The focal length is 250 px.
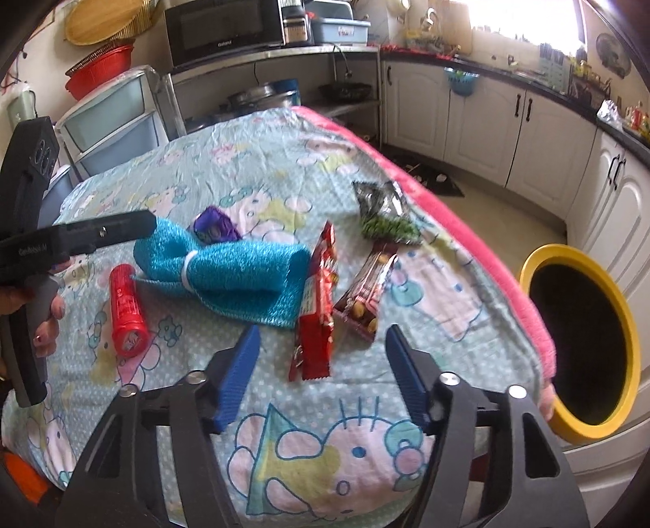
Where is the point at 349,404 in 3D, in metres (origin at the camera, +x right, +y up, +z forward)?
(0.015, -0.075, 0.122)

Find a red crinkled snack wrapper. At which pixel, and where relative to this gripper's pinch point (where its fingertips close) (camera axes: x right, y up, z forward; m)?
(317, 309), offset (-0.004, 0.012, 0.015)

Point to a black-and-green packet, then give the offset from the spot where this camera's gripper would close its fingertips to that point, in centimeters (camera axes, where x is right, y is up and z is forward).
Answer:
(384, 215), offset (5.0, 7.8, 6.7)

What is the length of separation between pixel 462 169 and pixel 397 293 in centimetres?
143.1

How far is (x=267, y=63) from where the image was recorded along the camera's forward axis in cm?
100.9

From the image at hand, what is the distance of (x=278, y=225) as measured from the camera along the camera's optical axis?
0.768 ft

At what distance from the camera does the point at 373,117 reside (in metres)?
1.36

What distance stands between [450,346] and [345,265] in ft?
0.32

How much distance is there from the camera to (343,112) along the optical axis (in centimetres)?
111.2

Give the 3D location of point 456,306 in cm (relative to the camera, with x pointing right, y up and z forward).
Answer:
(9.4, -2.7, 15.5)

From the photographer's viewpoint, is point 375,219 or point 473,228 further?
point 473,228

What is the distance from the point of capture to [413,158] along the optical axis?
1.41 m

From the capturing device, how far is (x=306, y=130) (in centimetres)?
41.4

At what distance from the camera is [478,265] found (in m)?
0.17

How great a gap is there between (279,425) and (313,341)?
5.3 cm

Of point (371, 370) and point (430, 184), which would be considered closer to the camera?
point (371, 370)

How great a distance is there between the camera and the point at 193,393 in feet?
0.20

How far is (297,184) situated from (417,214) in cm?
14.2

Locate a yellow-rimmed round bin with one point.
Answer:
[585,349]

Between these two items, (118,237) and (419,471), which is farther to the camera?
(118,237)
